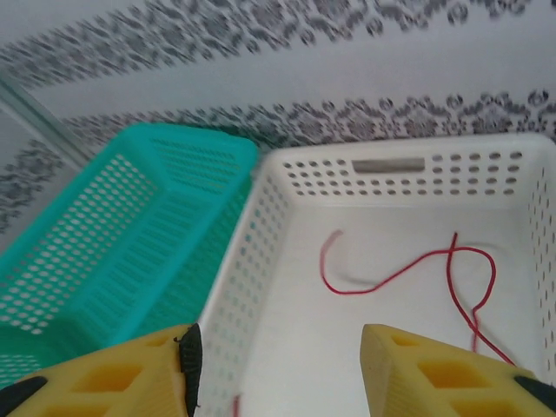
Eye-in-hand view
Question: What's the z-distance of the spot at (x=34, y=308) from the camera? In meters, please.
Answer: 0.432

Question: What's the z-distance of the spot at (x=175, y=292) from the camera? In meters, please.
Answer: 0.307

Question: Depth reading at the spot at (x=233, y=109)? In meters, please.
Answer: 0.419

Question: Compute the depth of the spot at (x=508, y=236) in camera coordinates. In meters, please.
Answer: 0.305

